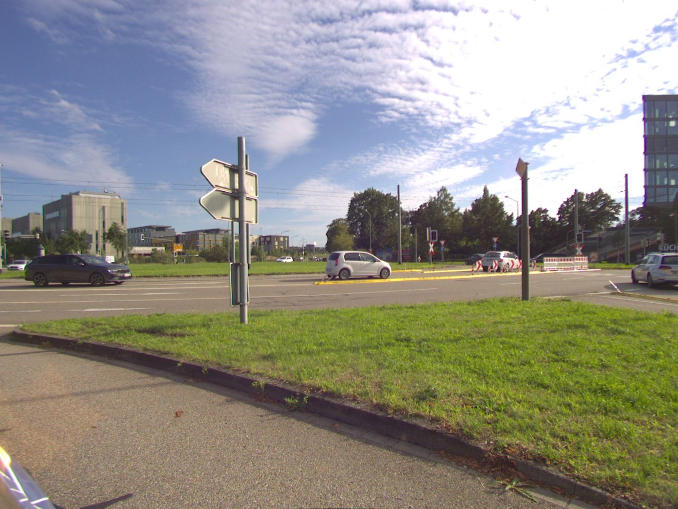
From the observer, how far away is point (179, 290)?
674 inches

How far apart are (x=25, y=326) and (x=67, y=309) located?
3.89 m

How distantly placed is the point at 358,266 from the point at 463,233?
166ft

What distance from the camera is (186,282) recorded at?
21.2m

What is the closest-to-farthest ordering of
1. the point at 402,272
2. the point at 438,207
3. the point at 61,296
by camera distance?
the point at 61,296, the point at 402,272, the point at 438,207

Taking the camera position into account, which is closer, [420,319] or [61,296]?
[420,319]

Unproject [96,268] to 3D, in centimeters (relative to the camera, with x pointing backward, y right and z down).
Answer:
(-1914, -1095, 63)

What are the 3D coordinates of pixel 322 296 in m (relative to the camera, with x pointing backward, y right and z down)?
(-14.67, -0.57, 1.41)

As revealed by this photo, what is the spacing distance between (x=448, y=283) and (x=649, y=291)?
7585 mm

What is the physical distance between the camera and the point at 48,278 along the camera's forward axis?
1914 centimetres

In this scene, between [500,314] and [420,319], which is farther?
[500,314]

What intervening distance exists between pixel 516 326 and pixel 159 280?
2000cm

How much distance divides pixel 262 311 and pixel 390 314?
114 inches

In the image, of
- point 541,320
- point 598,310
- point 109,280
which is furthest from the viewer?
point 109,280

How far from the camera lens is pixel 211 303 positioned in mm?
12649

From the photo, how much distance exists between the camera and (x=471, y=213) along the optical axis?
69.1 metres

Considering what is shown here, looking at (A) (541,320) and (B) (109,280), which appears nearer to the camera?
(A) (541,320)

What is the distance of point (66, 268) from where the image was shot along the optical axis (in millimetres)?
19167

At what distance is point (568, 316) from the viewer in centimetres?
813

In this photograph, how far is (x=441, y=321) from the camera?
7932mm

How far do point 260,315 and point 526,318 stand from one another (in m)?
5.29

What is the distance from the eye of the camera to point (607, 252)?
247ft

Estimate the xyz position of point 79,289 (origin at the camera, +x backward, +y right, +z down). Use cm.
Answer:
(-1817, -1114, 147)
